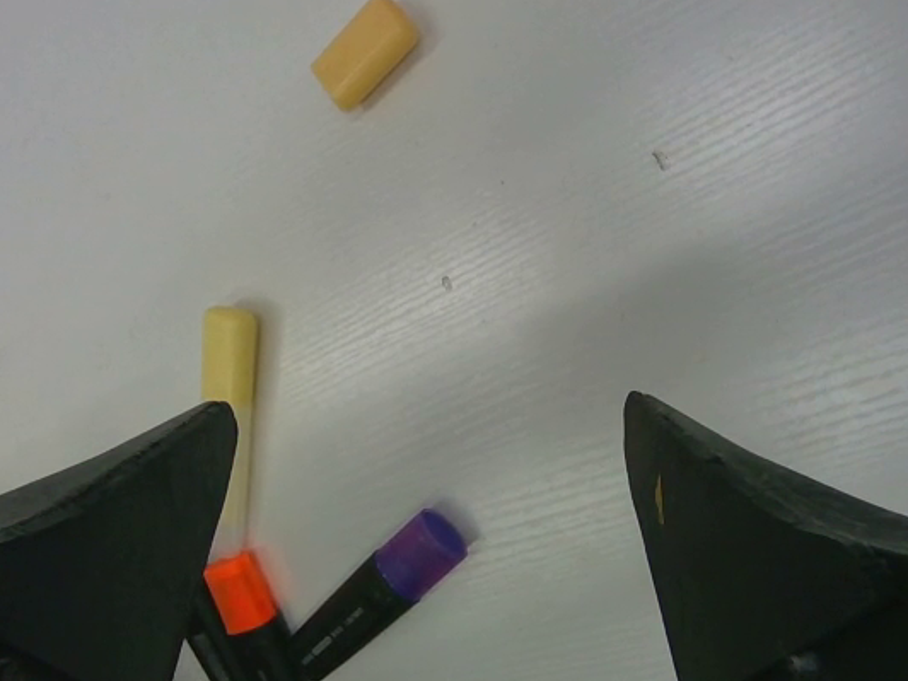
distance camera the orange cap
Report lengths in m. Round it. Format: JSON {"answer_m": 0.31}
distance from camera to the pale yellow pen, in m? Round it. Format: JSON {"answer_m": 0.29}
For my lab report, what is the width of the orange cap, in m? Round it. Format: JSON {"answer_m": 0.03}
